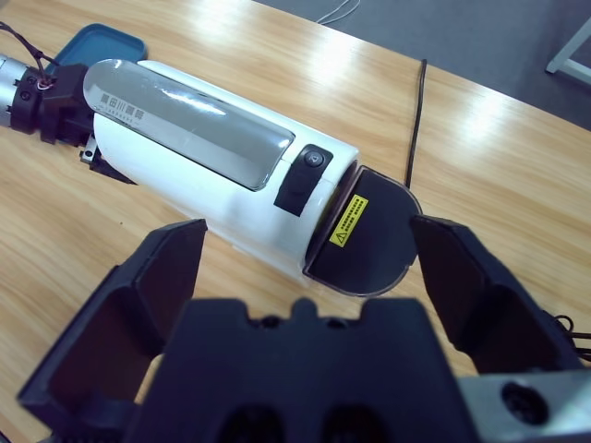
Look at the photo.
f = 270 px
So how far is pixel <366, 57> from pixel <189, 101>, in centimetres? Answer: 38.2 centimetres
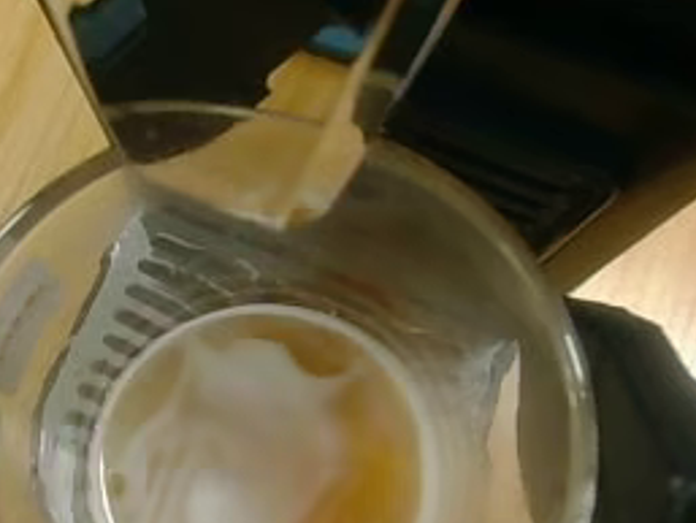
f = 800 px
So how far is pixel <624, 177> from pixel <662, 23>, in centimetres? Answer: 1.9 centimetres
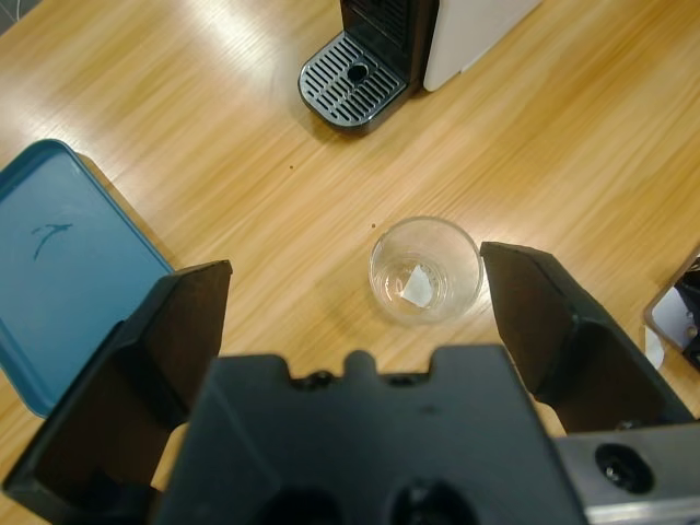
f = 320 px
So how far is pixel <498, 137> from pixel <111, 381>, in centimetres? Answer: 34.5 centimetres
